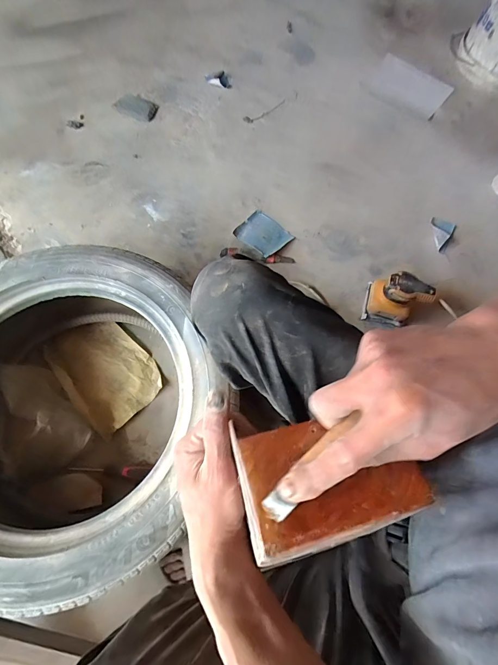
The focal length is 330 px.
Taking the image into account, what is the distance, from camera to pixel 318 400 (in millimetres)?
227

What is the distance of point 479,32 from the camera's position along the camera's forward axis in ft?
3.652

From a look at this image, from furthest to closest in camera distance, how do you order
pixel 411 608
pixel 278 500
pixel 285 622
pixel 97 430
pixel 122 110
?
pixel 122 110, pixel 97 430, pixel 411 608, pixel 285 622, pixel 278 500

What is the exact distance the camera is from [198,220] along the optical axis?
91.9 cm

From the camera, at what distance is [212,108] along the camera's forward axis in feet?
3.539

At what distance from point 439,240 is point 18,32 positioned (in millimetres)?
1502

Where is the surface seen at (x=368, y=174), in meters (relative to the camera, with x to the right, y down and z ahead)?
(0.400, -0.527, 1.105)

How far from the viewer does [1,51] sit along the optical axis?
1.078 m

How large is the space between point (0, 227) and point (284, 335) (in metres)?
0.953

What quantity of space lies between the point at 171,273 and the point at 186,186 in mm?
479

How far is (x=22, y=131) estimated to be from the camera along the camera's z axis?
3.336ft

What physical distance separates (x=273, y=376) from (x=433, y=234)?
2.777 feet

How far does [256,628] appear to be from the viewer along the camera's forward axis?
0.786 ft

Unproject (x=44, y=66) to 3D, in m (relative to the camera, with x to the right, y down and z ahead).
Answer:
(-0.671, -0.875, 1.084)

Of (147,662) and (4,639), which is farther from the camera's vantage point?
(4,639)

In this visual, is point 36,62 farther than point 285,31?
No

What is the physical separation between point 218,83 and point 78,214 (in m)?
0.656

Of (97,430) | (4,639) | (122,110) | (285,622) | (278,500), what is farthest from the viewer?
(122,110)

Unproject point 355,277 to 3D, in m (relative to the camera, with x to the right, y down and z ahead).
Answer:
(0.296, -0.151, 0.912)

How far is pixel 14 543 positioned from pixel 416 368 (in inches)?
23.73

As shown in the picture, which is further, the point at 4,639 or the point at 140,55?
the point at 140,55

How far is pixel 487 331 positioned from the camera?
217 mm

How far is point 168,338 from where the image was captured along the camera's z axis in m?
0.613
